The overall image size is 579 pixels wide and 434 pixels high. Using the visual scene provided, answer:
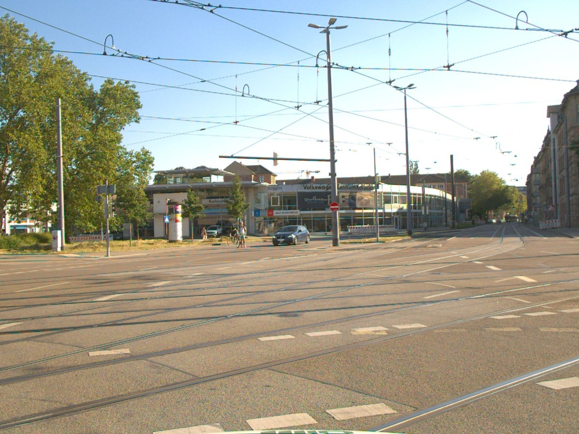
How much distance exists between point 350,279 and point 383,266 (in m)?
4.52

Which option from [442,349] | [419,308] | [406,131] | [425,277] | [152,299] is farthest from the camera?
[406,131]

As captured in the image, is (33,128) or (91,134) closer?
(33,128)

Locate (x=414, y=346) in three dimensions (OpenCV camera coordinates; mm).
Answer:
(1548, 1520, 7260)

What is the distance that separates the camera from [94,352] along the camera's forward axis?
7427mm

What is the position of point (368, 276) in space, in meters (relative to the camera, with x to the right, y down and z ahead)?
(2.27, 1.61, 16.79)

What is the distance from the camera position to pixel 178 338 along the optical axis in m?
8.09

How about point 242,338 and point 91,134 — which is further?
point 91,134

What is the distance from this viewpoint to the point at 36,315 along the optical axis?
1071 centimetres

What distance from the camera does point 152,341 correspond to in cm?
790

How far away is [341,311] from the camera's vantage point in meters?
10.2

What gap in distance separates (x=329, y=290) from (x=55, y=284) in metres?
8.75

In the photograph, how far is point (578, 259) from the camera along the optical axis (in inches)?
809

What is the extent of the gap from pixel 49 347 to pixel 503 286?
9.71 metres

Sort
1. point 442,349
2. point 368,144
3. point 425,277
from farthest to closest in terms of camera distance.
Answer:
point 368,144 > point 425,277 > point 442,349

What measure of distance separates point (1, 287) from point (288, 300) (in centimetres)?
964

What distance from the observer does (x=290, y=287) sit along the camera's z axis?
14482 mm

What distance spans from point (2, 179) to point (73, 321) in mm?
49353

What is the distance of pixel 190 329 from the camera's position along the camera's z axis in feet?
29.0

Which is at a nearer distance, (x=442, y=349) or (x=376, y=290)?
(x=442, y=349)

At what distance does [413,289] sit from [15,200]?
52.2 metres

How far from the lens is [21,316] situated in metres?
10.6

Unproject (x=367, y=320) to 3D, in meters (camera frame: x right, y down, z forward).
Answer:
(1.21, 1.54, 9.17)
